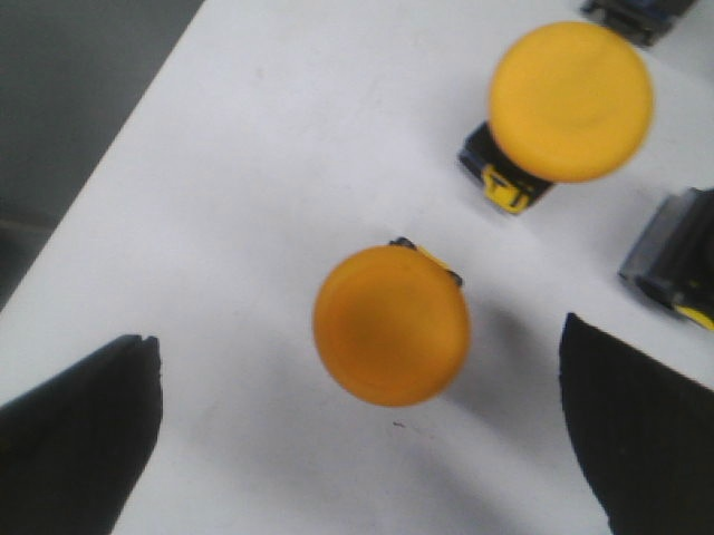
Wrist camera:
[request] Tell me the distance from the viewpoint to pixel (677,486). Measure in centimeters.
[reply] Pixel (677,486) sits about 7.0 cm away.
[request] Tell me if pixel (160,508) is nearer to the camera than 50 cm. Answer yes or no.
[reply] Yes.
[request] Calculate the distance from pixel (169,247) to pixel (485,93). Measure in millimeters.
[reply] They're about 136 mm apart.
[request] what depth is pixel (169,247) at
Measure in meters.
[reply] The camera is 0.216 m from pixel (169,247).
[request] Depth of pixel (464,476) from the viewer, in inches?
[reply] Maybe 7.8 in.
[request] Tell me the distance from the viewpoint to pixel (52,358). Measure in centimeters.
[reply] Its depth is about 21.9 cm.
